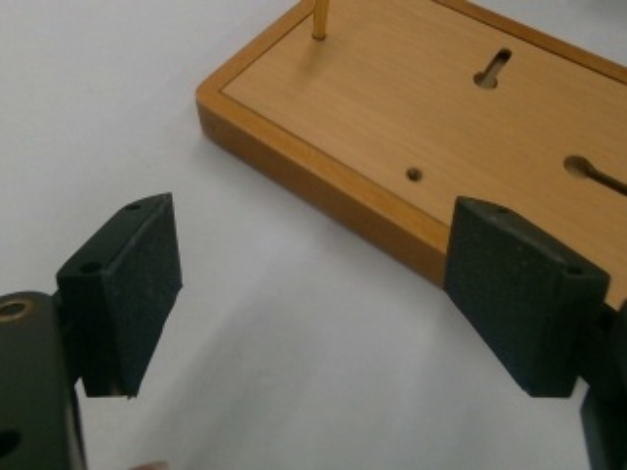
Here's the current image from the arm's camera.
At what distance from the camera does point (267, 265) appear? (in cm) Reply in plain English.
The camera is separated from point (267, 265) by 14.9 cm.
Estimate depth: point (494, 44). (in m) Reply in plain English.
Point (494, 44) sits 0.180 m from the camera.
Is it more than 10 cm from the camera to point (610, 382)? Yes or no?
no
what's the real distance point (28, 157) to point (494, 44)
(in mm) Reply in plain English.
The vector from point (28, 157) to point (494, 44) has a length of 196 mm.
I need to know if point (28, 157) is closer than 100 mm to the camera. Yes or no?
no
